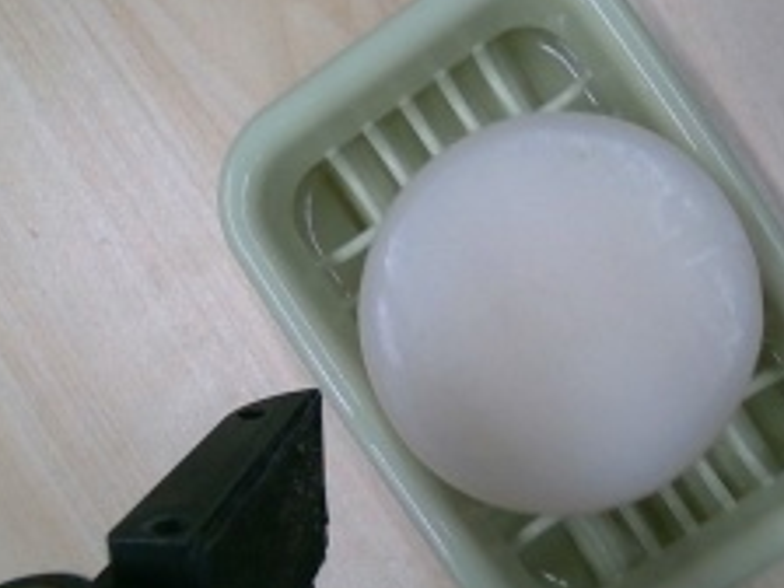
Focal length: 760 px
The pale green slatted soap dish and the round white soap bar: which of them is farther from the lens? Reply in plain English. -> Farther: the pale green slatted soap dish
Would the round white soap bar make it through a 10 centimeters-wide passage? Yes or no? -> Yes
